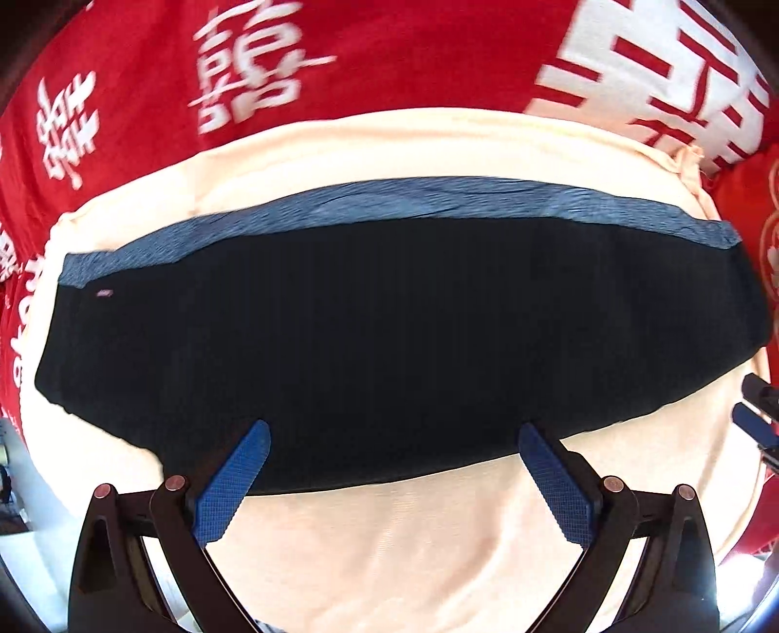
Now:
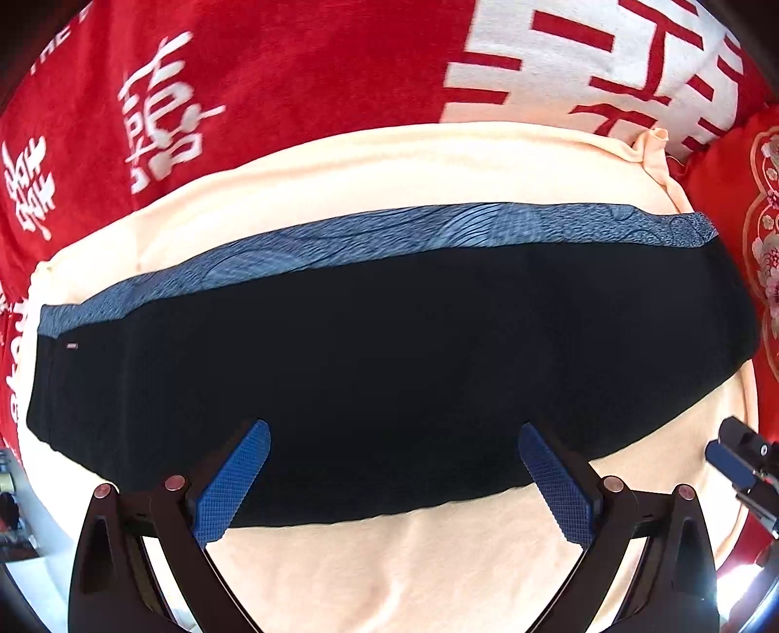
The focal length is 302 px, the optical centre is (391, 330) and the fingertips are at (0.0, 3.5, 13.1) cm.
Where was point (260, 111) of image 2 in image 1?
[372, 69]
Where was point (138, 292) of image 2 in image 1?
[206, 231]
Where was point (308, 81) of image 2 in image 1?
[424, 52]
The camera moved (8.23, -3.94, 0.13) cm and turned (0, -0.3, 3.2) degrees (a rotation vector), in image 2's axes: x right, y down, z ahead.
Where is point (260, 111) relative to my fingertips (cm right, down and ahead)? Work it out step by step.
Same point in image 1: (372, 69)
Lens distortion: too large to triangulate
Depth by eye ≈ 18.5 cm
Right of the camera ≈ -11.0 cm
Down from the camera ≈ -18.4 cm
Offset = (right, down, depth) − fingertips = (-11.0, -18.4, 18.5) − (0.0, 3.5, 13.1) = (-11.0, -21.9, 5.4) cm
Would the fingertips close on that exact spot? no
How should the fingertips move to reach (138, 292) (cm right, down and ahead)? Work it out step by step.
Same point in image 1: (206, 231)
Lens distortion: too large to triangulate
Depth by eye ≈ 21.0 cm
Right of the camera ≈ -24.2 cm
Down from the camera ≈ -3.6 cm
Offset = (right, down, depth) − fingertips = (-24.2, -3.6, 21.0) − (0.0, 3.5, 13.1) = (-24.2, -7.1, 7.9) cm
Would the fingertips close on that exact spot? no
